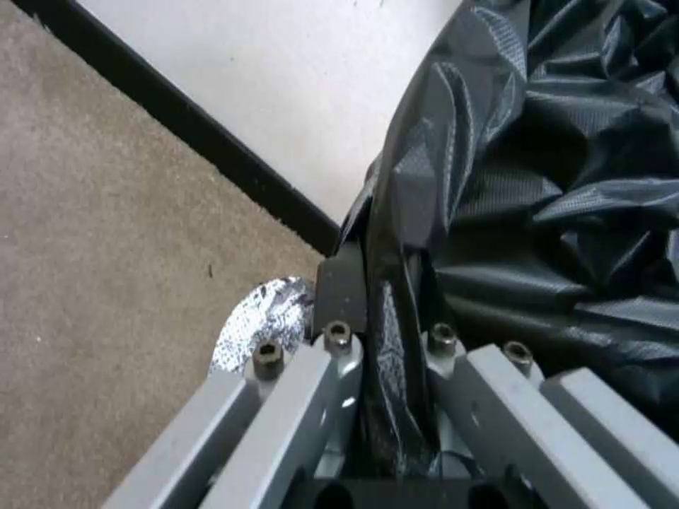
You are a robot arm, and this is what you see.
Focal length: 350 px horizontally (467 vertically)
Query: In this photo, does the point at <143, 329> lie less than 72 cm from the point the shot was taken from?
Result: Yes.
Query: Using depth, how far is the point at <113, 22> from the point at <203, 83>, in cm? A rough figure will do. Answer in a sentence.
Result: The estimated distance from the point at <203, 83> to the point at <113, 22> is 12 cm.
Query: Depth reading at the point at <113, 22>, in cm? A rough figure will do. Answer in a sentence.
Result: The point at <113, 22> appears at a camera distance of 45 cm.
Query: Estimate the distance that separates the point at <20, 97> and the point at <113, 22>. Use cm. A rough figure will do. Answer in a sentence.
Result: Going straight from the point at <20, 97> to the point at <113, 22> covers 13 cm.
